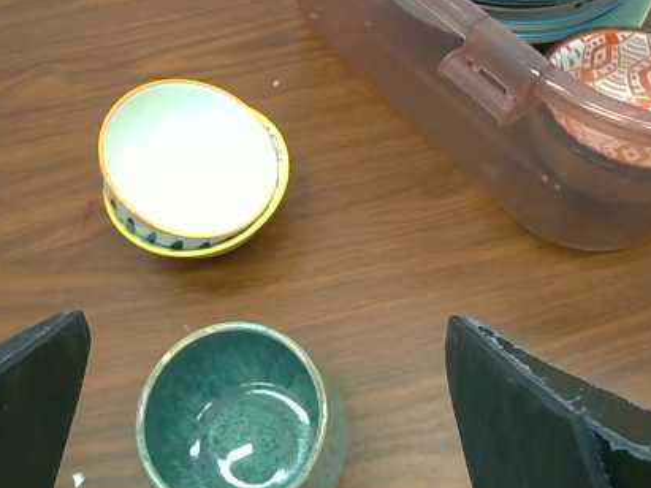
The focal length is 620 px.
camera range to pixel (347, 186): 44.8 cm
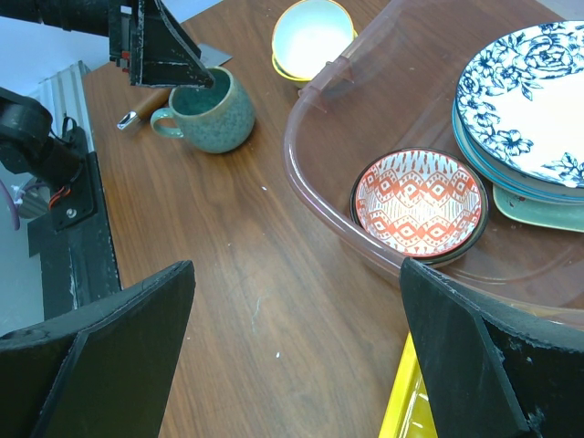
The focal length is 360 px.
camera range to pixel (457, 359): 9.6 cm
